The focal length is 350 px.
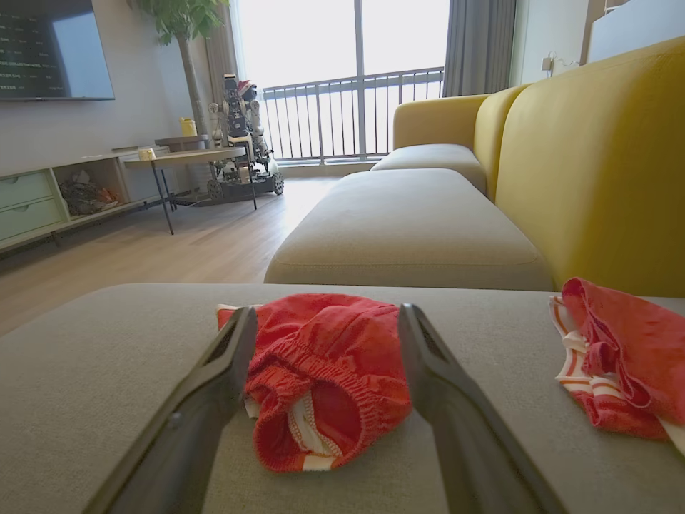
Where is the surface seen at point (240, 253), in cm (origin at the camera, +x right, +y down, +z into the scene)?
(-52.9, -1.4, 182.0)

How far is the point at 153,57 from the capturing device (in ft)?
10.062

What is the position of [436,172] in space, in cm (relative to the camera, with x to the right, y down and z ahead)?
(37.1, -33.4, 143.8)

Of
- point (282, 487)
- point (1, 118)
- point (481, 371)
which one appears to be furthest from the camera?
point (1, 118)

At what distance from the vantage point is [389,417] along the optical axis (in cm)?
23.7

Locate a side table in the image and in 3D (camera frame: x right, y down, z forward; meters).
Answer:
(185, 158), at (-1.035, -0.645, 2.284)

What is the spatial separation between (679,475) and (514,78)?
3371 millimetres

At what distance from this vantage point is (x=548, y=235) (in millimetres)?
751

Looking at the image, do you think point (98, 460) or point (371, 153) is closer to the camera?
point (98, 460)

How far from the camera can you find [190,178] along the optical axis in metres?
3.292

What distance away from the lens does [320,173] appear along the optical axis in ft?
12.951

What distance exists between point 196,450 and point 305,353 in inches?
7.36

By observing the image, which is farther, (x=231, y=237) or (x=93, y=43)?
(x=93, y=43)

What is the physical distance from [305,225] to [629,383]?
28.91 inches

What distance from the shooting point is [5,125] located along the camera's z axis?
6.642ft

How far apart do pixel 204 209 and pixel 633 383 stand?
2.969 metres

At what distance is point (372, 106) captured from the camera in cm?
381.6

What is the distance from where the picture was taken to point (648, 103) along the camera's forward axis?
1.634ft

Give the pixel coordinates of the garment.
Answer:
(328,378)
